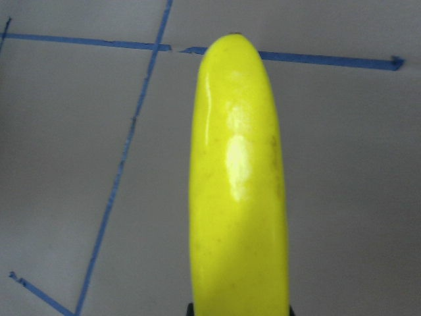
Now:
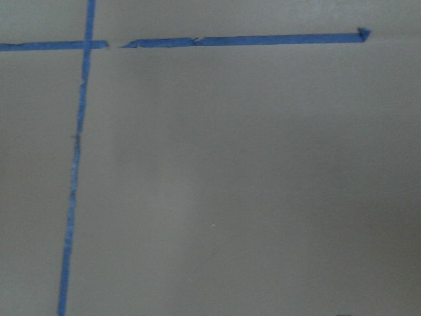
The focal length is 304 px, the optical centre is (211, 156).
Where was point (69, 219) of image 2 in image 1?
[114, 182]
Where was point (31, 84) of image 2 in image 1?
[112, 73]
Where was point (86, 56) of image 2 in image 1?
[153, 56]
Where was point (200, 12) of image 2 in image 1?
[248, 27]
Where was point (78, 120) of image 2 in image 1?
[137, 106]
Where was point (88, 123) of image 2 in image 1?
[144, 109]
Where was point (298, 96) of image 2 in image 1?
[318, 112]
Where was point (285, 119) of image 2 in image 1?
[301, 132]
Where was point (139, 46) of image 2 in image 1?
[193, 52]
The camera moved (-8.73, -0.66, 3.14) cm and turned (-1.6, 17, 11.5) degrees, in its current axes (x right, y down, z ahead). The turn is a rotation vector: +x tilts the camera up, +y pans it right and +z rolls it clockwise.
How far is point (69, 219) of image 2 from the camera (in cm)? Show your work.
Same point in image 1: (114, 182)
Lens distortion: small
With the camera's turn undone = (114, 182) rotated by (1.6, -17, -11.5) degrees = (10, 208)
Shift in x = 10 - 69 = -59 px
Pixels from centre = 10 - 211 = -201 px
Depth = (focal length * move right - pixels from centre * move ahead) / shift = (304 * (-8.73) - (-201) * 3.14) / (-59) = (-2653.92 - (-631.14)) / (-59) = -2022.78 / (-59) = 34.3 cm
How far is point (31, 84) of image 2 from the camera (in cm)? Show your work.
Same point in image 1: (112, 73)
Lens distortion: small
With the camera's turn undone = (112, 73) rotated by (1.6, -17, -11.5) degrees = (-23, 84)
Shift in x = -23 - 31 = -54 px
Pixels from centre = -23 - 211 = -234 px
Depth = (focal length * move right - pixels from centre * move ahead) / shift = (304 * (-8.73) - (-234) * 3.14) / (-54) = (-2653.92 - (-734.76)) / (-54) = -1919.16 / (-54) = 35.5 cm
